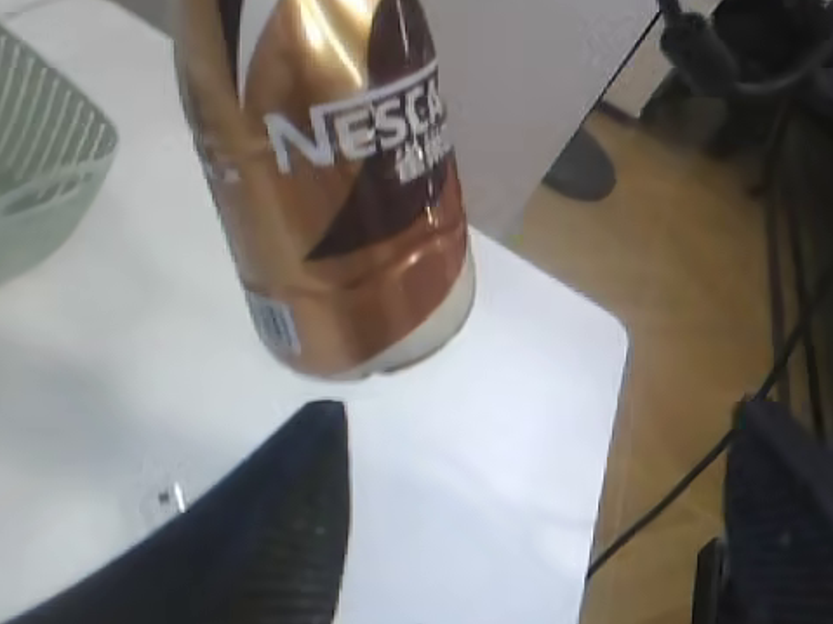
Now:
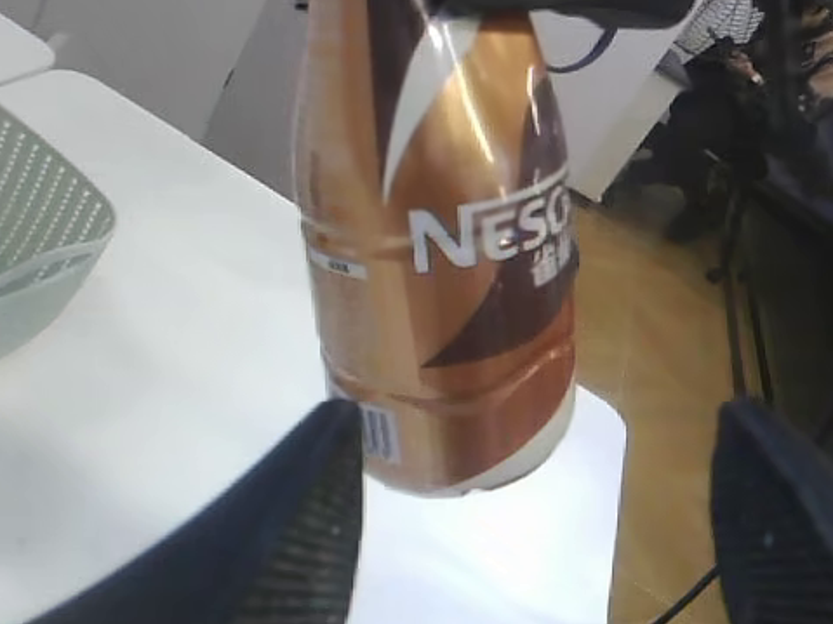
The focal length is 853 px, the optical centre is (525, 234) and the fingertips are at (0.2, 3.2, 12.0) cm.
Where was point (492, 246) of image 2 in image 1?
[349, 145]
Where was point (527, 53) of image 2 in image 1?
out of view
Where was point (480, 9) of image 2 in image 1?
out of view
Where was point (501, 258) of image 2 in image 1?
[360, 155]
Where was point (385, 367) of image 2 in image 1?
[274, 263]
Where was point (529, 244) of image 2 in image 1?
[387, 142]
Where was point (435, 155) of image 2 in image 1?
[281, 61]
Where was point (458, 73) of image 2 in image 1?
out of view
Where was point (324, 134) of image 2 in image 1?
[190, 51]
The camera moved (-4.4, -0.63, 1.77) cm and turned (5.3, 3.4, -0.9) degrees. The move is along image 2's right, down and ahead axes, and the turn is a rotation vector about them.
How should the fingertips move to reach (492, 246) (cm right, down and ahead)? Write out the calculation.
Same point in image 1: (349, 145)
Lens distortion: small
Corrected for the turn = (349, 145) rotated by (-5.3, -3.4, 0.9) degrees = (297, 220)
Parallax in x = 297 − 492 = -195 px
Pixels from centre = 297 − 525 = -228 px
Depth = (focal length × move right − pixels from centre × move ahead) ÷ parallax = (853 × (-4.4) − (-228) × 1.77) ÷ (-195) = (-3753.2 − (-403.56)) ÷ (-195) = -3349.64 ÷ (-195) = 17.2 cm
Right of the camera = (x − centre x) × depth ÷ focal length = (492 − 525) × 17.2 ÷ 853 = -0.7 cm
Down from the camera = (y − centre y) × depth ÷ focal length = (246 − 234) × 17.2 ÷ 853 = 0.2 cm
Offset = (right, down, depth) − fingertips = (-0.7, 0.2, 17.2) − (0.2, 3.2, 12.0) = (-0.9, -3.0, 5.2) cm
Between the fingers? no
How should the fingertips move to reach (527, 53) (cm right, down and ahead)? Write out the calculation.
Same point in image 1: out of view, so can't triangulate
Depth ≈ 17.5 cm
Right of the camera = (x − centre x) × depth ÷ focal length = (527 − 525) × 17.5 ÷ 853 = 0.0 cm
Down from the camera = (y − centre y) × depth ÷ focal length = (53 − 234) × 17.5 ÷ 853 = -3.7 cm
Offset = (right, down, depth) − fingertips = (0.0, -3.7, 17.5) − (0.2, 3.2, 12.0) = (-0.2, -6.9, 5.5) cm
Between the fingers? no
